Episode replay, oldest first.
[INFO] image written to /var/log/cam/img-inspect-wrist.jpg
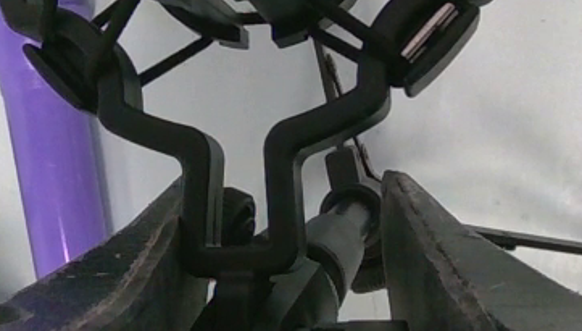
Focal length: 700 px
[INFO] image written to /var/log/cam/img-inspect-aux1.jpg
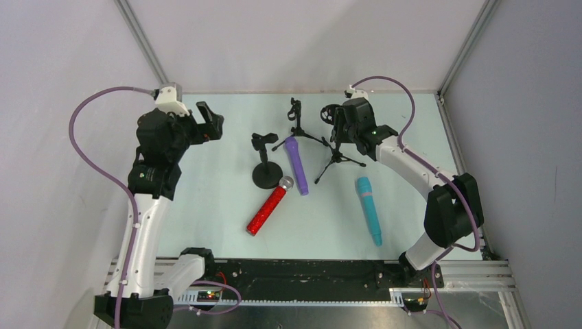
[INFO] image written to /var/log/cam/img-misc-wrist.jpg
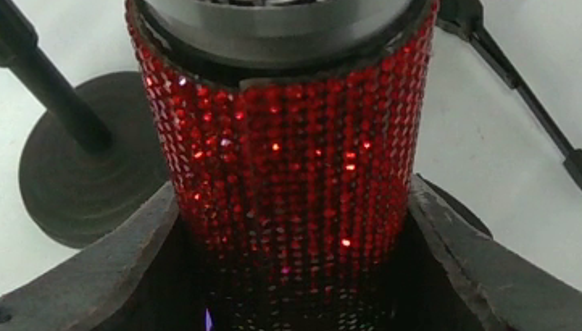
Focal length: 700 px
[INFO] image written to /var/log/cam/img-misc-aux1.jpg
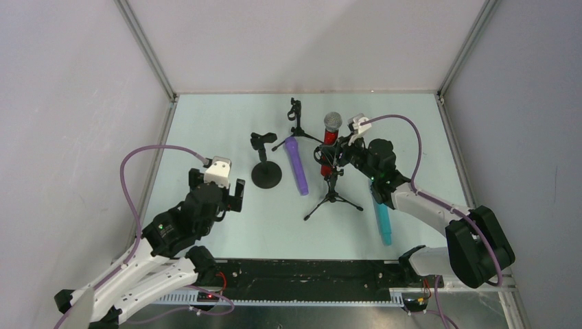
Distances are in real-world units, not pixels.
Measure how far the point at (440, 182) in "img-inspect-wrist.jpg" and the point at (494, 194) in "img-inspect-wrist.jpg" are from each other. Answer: 2.3 cm.
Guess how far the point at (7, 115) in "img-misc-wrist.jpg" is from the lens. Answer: 44.2 cm.
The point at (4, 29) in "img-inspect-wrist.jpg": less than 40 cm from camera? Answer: Yes.
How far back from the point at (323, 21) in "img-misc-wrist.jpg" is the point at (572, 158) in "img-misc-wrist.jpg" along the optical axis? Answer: 25.7 cm.
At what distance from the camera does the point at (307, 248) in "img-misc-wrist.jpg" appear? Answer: 10.3 cm.
